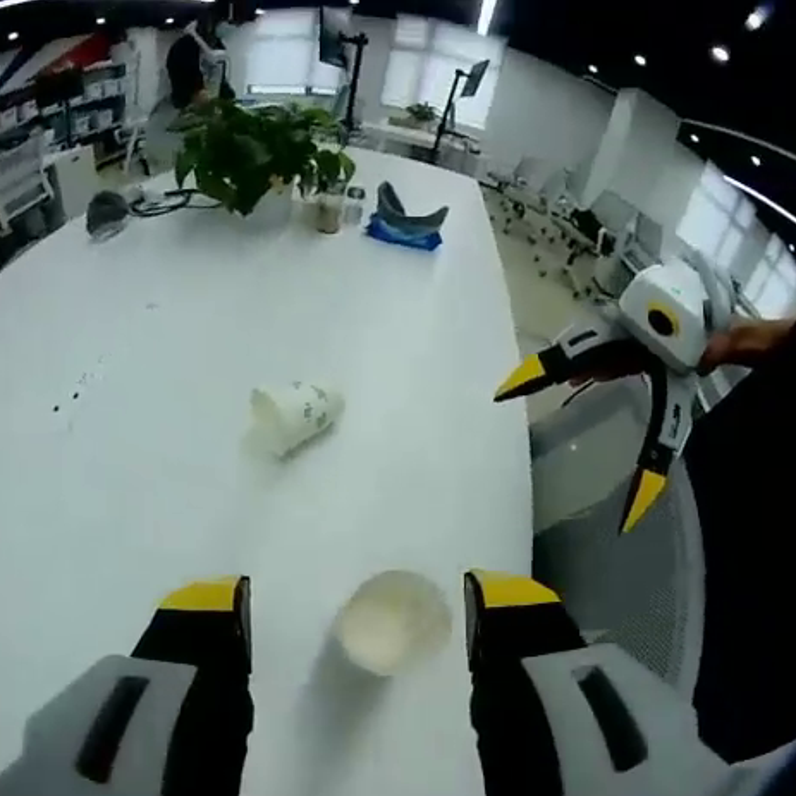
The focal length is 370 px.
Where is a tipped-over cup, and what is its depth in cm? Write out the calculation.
Location: (294, 416)
Endpoints: (294, 384), (294, 453)
Size in pixels = 453 - 384 = 69 px
True size ≈ 6.9 cm
Depth = focal length · true size / size in pixels = 370 · 6.9 / 69 = 37.0 cm
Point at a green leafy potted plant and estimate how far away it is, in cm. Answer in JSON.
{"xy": [251, 152], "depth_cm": 51.8}
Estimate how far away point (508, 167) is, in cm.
375.2
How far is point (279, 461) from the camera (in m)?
0.378
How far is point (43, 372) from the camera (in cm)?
38.7
